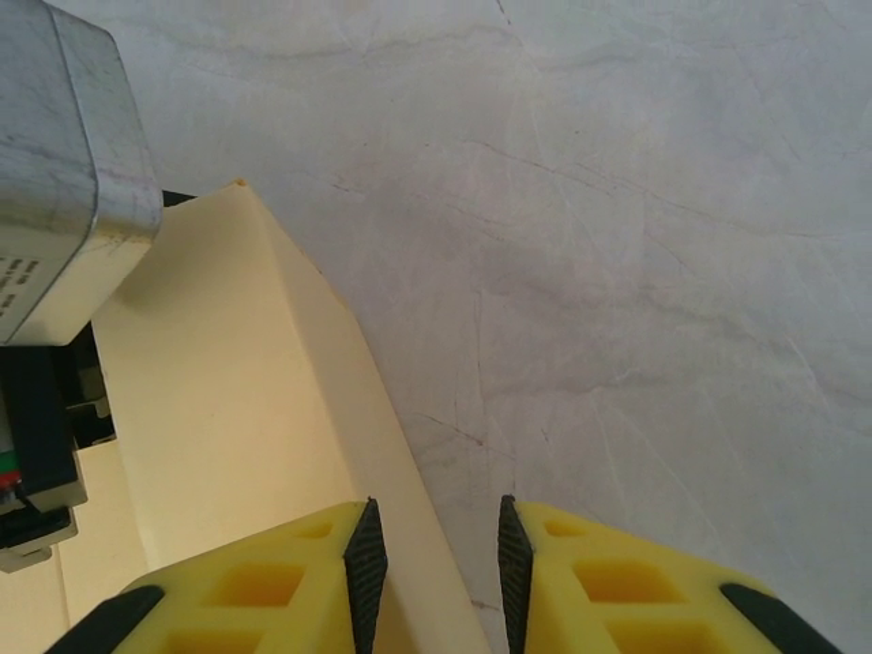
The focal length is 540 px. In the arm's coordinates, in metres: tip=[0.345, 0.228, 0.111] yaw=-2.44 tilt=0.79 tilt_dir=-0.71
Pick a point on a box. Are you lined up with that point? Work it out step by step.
Box: at (232, 395)
Spot straight below the gripper: (485, 517)
Gap right in the picture ≈ -0.045 m
Gap up in the picture ≈ 0.026 m
Picture right, in the arm's axes = (cos(yaw), sin(yaw)) = (cos(-2.44), sin(-2.44)) = (-0.764, -0.645)
Picture up, in the arm's axes = (-sin(yaw), cos(yaw)) = (0.645, -0.764)
Move = gap right * picture right + gap up * picture up = -0.045 * (-0.764, -0.645) + 0.026 * (0.645, -0.764) = (0.051, 0.009) m
New position = tip + move = (0.345, 0.228) + (0.051, 0.009) = (0.396, 0.237) m
Distance to move = sqrt(0.051^2 + 0.009^2) = 0.052 m
Lined up (within 0.02 m)? 0.052 >= 0.02, so no
